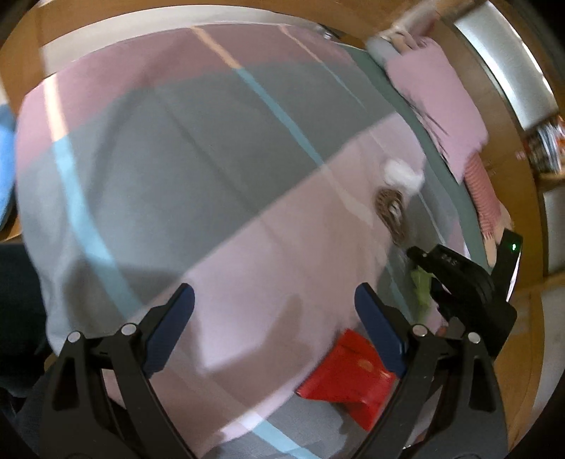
In the depth comparison of the point at <117, 274> and the point at <313, 179>, the closer one is the point at <117, 274>.
Out of the point at <305, 79> and the point at <178, 347>, closest to the camera is the point at <178, 347>.
From the look of it, the point at <418, 111> is 510 millimeters from the camera.
